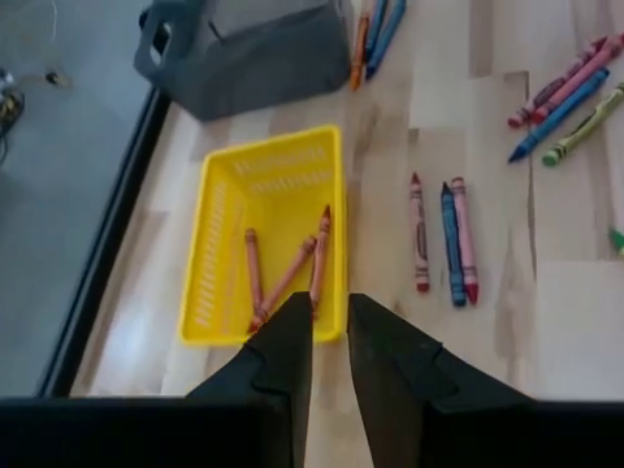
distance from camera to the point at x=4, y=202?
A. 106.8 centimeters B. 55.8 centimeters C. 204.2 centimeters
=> C. 204.2 centimeters
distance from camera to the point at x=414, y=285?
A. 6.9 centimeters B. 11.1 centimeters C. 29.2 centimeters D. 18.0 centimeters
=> C. 29.2 centimeters
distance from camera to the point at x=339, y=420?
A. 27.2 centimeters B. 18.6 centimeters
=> A. 27.2 centimeters
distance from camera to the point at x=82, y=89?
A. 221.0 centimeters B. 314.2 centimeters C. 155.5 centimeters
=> A. 221.0 centimeters
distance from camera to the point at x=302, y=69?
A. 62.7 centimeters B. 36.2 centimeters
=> B. 36.2 centimeters
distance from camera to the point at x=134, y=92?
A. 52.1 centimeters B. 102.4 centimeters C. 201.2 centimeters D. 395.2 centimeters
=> C. 201.2 centimeters
